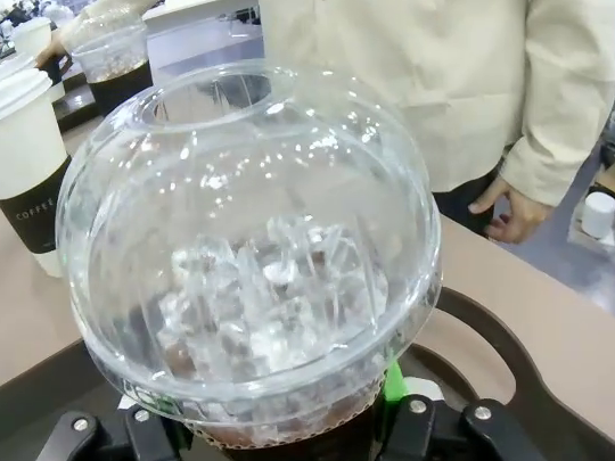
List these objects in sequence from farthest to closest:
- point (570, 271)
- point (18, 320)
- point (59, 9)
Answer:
point (59, 9) → point (570, 271) → point (18, 320)

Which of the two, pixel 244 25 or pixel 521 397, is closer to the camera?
pixel 521 397

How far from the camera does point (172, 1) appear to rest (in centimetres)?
188.1

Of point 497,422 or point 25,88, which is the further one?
point 25,88

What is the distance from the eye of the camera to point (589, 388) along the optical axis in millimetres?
190

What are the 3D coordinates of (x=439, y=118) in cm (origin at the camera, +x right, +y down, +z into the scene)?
(13.6, -11.6, 40.4)

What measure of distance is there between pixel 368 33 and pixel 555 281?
0.29m

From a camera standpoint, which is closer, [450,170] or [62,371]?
[62,371]

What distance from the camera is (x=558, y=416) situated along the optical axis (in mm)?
164

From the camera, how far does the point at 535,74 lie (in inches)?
13.89

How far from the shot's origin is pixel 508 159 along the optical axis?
42.4 centimetres

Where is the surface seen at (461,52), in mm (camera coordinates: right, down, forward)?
(150, -174, 359)

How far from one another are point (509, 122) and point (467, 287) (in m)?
0.26

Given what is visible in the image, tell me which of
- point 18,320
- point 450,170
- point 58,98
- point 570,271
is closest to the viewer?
point 18,320

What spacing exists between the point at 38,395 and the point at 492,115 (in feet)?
1.57

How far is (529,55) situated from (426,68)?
0.12 m

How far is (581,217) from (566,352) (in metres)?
1.66

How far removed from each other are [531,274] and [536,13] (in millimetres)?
257

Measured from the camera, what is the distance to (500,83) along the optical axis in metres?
0.38

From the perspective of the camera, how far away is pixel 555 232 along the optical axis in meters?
1.56

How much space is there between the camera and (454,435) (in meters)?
0.09

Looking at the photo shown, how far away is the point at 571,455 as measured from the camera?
0.15 metres

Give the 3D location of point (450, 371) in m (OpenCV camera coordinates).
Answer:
(0.079, 0.079, 0.212)
